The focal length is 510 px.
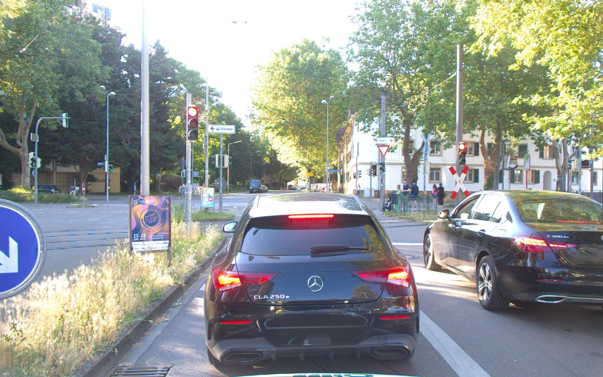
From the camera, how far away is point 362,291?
3549 mm

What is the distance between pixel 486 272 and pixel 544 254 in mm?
1162

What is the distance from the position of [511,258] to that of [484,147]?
45.7 metres

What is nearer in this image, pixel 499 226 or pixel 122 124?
pixel 499 226

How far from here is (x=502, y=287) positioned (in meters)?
5.99

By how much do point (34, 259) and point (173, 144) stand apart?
59.8 metres

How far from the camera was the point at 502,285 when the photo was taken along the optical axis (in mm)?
6068

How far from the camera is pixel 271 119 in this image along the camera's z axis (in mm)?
68639

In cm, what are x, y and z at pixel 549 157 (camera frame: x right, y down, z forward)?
(2989, -322, 6234)

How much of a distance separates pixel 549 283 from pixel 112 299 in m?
4.65

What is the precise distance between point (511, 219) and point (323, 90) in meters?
56.9

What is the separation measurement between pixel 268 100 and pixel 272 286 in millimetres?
62565

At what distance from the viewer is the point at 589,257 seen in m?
5.32

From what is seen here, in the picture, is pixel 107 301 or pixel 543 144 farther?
pixel 543 144

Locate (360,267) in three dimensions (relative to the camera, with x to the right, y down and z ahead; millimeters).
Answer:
(385, 560, 3614)

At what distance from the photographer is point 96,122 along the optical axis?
2078 inches

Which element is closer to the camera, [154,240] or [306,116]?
[154,240]

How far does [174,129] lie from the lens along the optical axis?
6147 centimetres

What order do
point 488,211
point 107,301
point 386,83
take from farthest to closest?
point 386,83 > point 488,211 > point 107,301

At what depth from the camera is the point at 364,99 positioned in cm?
4866

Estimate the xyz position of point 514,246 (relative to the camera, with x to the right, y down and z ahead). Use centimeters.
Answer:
(234, 66, 571)

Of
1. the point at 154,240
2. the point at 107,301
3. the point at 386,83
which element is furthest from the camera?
the point at 386,83

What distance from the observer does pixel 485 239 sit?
656 centimetres
